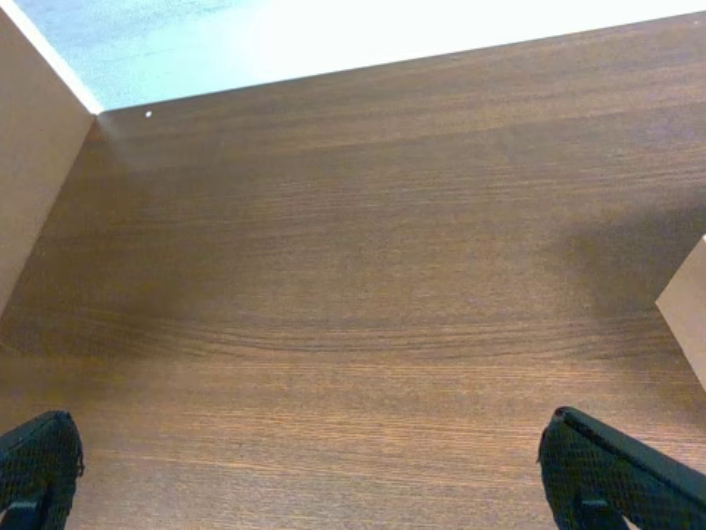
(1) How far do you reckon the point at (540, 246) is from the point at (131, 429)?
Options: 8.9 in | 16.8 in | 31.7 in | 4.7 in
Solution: 16.8 in
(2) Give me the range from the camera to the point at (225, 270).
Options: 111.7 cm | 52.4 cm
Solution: 52.4 cm
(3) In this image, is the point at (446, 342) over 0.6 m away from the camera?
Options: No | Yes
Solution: No
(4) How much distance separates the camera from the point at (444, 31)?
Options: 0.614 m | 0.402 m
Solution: 0.614 m
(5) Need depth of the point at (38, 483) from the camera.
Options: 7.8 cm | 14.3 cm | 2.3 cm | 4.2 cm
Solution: 7.8 cm
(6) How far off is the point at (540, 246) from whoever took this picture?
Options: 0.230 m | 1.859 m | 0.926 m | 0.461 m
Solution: 0.461 m
